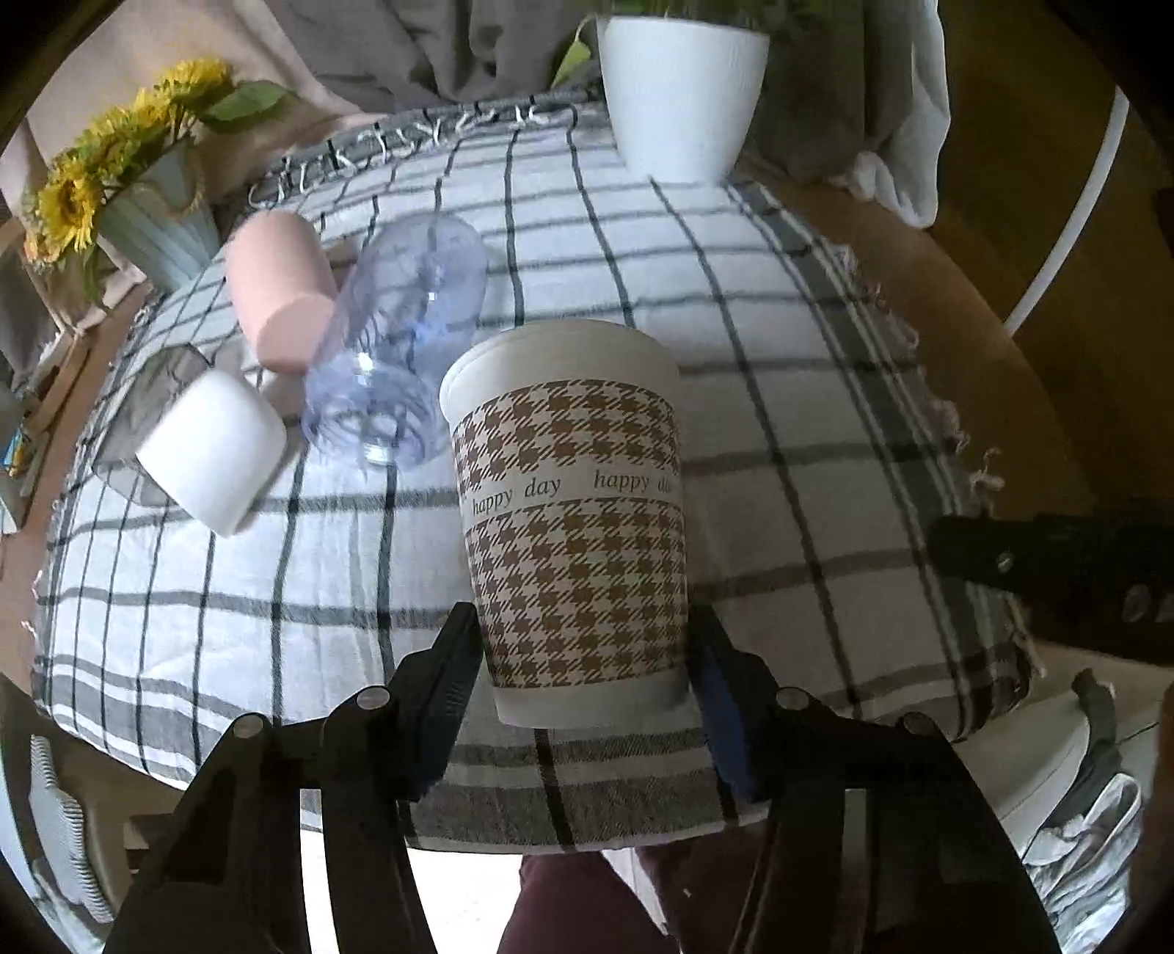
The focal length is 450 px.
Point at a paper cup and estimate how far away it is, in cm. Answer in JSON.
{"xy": [573, 514], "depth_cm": 9.7}
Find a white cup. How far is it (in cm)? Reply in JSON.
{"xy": [213, 448], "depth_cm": 14.9}
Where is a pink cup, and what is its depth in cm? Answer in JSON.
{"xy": [283, 294], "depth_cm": 18.5}
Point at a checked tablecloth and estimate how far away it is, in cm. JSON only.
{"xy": [771, 412], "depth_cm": 19.8}
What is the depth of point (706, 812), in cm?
12.8
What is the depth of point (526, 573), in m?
0.097
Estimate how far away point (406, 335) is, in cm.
16.2
